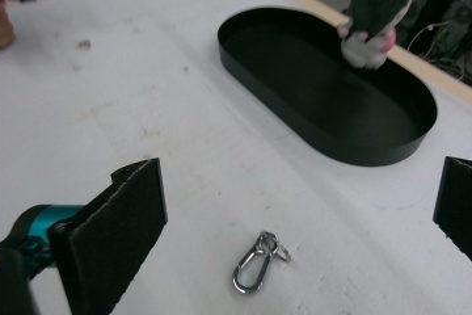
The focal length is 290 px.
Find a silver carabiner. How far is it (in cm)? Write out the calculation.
Pixel: (268, 248)
Edge pixels: (234, 284), (278, 244)
Size in the image = sqrt((278 - 234)^2 + (284 - 244)^2) = 59 px
Actual size: about 4.3 cm
Depth = focal length * actual size / size in the image = 290 * 4.3 / 59 = 21.1 cm
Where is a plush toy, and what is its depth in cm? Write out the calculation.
Pixel: (367, 33)
Edge pixels: (350, 20), (395, 38)
Size in the image = sqrt((395 - 350)^2 + (38 - 20)^2) = 48 px
Actual size: about 4.9 cm
Depth = focal length * actual size / size in the image = 290 * 4.9 / 48 = 29.6 cm
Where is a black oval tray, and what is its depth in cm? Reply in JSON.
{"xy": [359, 113], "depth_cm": 32.2}
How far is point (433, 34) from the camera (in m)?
1.496
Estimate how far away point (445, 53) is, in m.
1.517
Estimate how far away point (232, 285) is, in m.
0.205
